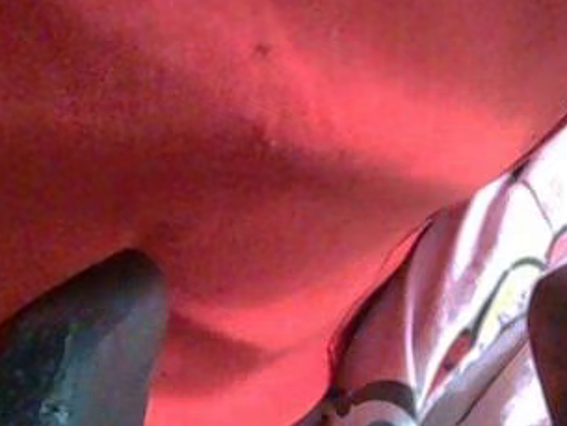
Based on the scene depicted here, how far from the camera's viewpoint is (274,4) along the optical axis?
8.3 cm

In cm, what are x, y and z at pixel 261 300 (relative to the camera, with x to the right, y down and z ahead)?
(-0.4, 1.6, 13.2)

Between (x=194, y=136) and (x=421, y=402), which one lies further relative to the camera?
(x=421, y=402)

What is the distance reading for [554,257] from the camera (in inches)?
15.31

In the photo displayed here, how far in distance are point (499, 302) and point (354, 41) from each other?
11.64 inches

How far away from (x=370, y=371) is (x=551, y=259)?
11.7 cm

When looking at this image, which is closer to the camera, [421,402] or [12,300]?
[12,300]

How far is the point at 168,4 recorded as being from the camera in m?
0.07

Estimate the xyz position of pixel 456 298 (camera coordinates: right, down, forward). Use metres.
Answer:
(0.081, 0.041, 0.352)

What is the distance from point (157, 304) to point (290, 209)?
2.3cm

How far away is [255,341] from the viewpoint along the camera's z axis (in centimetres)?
14.8

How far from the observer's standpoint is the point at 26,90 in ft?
0.23

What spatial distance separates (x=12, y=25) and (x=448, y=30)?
5.6cm

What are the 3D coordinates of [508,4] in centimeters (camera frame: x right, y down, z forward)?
(3.0, -2.8, 10.0)

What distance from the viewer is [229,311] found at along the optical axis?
0.13m

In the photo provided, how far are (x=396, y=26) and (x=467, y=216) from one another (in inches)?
11.96

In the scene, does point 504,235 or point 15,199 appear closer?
point 15,199

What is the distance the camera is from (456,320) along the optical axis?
350 mm

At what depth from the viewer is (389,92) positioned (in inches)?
3.96

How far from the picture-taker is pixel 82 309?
0.278ft
